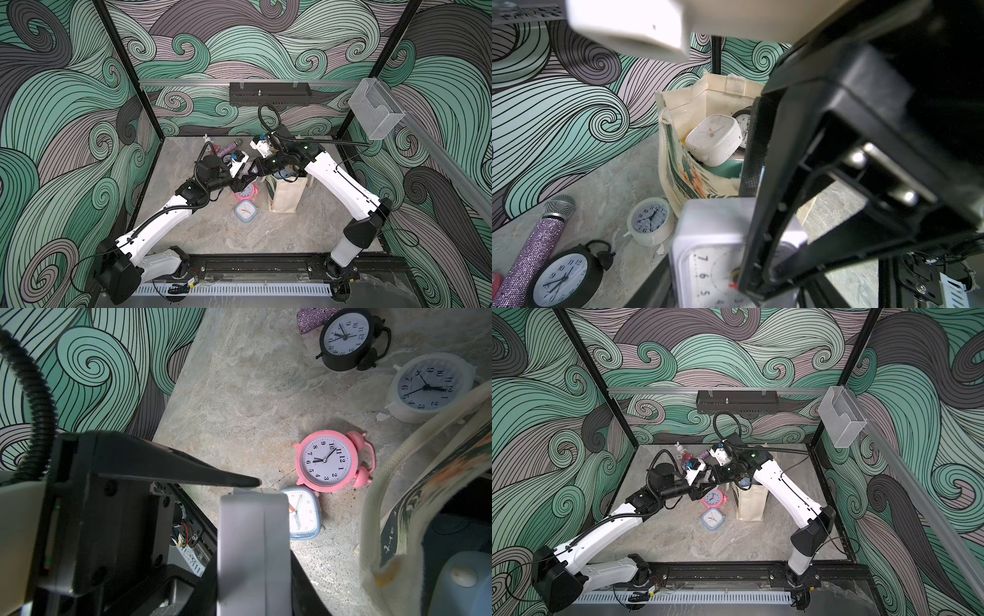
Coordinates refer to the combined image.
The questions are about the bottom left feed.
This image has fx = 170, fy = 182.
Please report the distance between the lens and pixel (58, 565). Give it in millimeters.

74mm

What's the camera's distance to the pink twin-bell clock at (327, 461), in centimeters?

32.0cm

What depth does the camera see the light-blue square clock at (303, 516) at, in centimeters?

33.2cm

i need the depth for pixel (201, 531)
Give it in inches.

18.3in

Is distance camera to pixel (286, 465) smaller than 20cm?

no

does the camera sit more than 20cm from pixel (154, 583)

no

